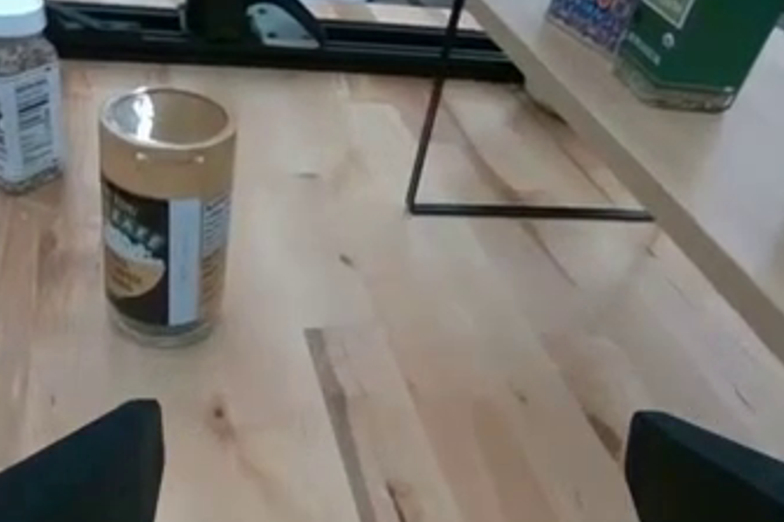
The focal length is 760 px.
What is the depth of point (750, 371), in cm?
43.4
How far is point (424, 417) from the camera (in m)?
0.367
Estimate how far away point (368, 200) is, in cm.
51.1
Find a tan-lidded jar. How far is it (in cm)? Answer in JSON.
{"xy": [167, 127], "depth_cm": 33.7}
